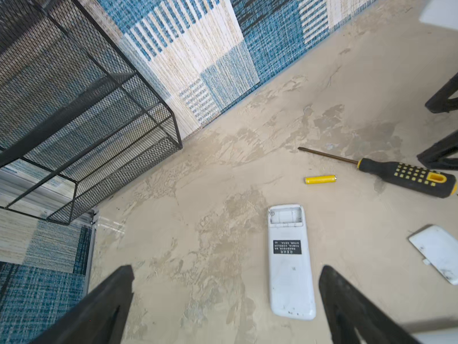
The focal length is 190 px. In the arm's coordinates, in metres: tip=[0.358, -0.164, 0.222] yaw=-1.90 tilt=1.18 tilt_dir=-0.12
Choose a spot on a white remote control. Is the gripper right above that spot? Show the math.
White remote control: at (291, 281)
Going straight down, the gripper lands at: (293, 306)
Gap right in the image ≈ 0.003 m
Gap up in the image ≈ 0.024 m
Image right, in the arm's axes = (cos(yaw), sin(yaw)) = (cos(-1.90), sin(-1.90)) = (-0.323, -0.946)
Image up, in the arm's axes = (-sin(yaw), cos(yaw)) = (0.946, -0.323)
Move = gap right · image right + gap up · image up = 0.003 · (-0.323, -0.946) + 0.024 · (0.946, -0.323) = (0.022, -0.011) m
New position = tip + move = (0.358, -0.164) + (0.022, -0.011) = (0.380, -0.175) m
Length of the move = √(0.022² + (-0.011)²) = 0.025 m
Lined up (within 0.02 m)? 0.025 ≥ 0.02, so no
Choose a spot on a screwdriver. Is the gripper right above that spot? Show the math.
Screwdriver: at (434, 183)
Going straight down, the gripper lands at: (293, 306)
Gap right in the image ≈ 0.184 m
Gap up in the image ≈ 0.100 m
Image right, in the arm's axes = (cos(yaw), sin(yaw)) = (cos(-1.90), sin(-1.90)) = (-0.323, -0.946)
Image up, in the arm's axes = (-sin(yaw), cos(yaw)) = (0.946, -0.323)
Move = gap right · image right + gap up · image up = 0.184 · (-0.323, -0.946) + 0.100 · (0.946, -0.323) = (0.035, -0.206) m
New position = tip + move = (0.358, -0.164) + (0.035, -0.206) = (0.393, -0.370) m
Length of the move = √(0.035² + (-0.206)²) = 0.209 m
Lined up (within 0.02 m)? 0.209 ≥ 0.02, so no
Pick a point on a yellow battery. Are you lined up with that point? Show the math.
Yellow battery: at (321, 179)
Going straight down, the gripper lands at: (293, 306)
Gap right in the image ≈ 0.077 m
Gap up in the image ≈ 0.149 m
Image right, in the arm's axes = (cos(yaw), sin(yaw)) = (cos(-1.90), sin(-1.90)) = (-0.323, -0.946)
Image up, in the arm's axes = (-sin(yaw), cos(yaw)) = (0.946, -0.323)
Move = gap right · image right + gap up · image up = 0.077 · (-0.323, -0.946) + 0.149 · (0.946, -0.323) = (0.116, -0.121) m
New position = tip + move = (0.358, -0.164) + (0.116, -0.121) = (0.474, -0.285) m
Length of the move = √(0.116² + (-0.121)²) = 0.168 m
Lined up (within 0.02 m)? 0.168 ≥ 0.02, so no
